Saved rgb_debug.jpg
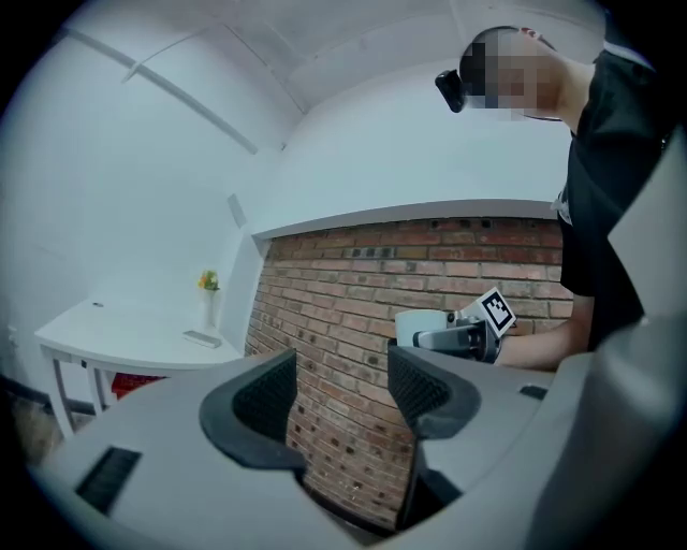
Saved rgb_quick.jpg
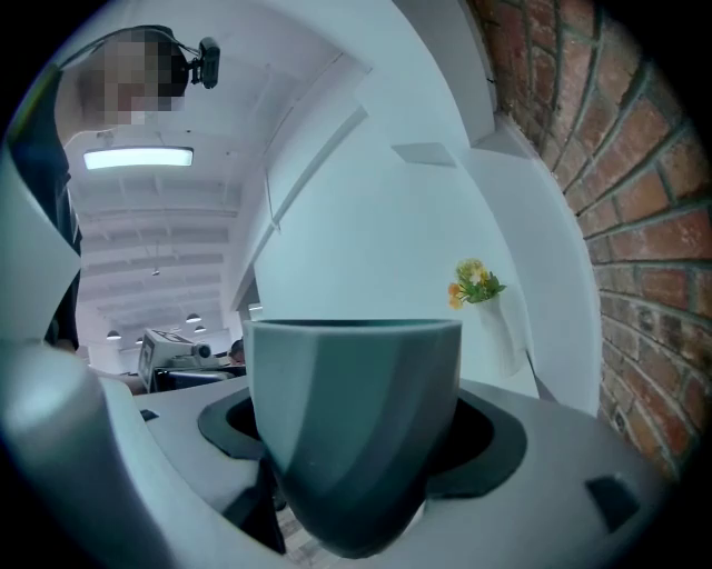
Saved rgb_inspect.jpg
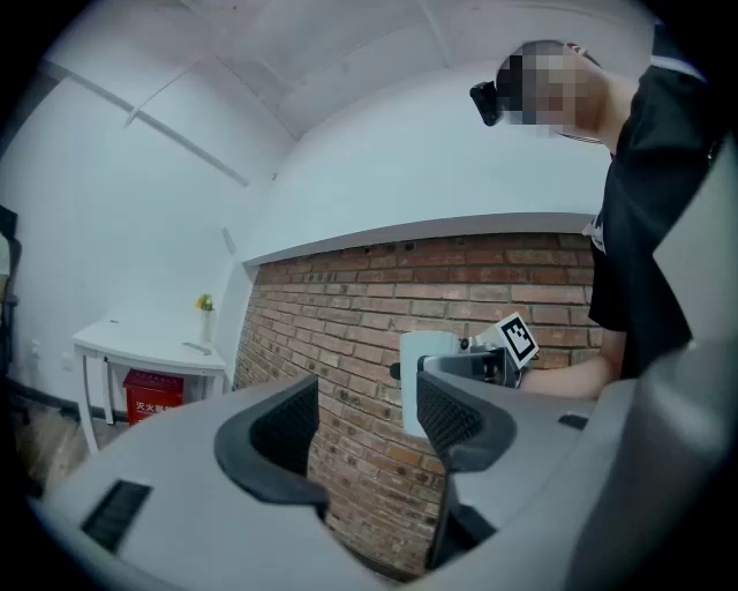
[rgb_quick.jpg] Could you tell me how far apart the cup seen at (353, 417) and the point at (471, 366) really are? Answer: approx. 56.2 centimeters
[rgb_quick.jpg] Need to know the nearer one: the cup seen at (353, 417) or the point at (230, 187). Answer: the cup seen at (353, 417)
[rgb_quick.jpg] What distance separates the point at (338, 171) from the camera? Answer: approx. 89.3 centimeters
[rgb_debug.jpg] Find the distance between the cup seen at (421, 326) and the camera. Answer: approx. 20.6 centimeters
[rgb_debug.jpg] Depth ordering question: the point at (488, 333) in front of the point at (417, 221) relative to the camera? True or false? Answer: true
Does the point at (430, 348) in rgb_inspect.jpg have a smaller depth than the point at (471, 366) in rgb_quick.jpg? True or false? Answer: true
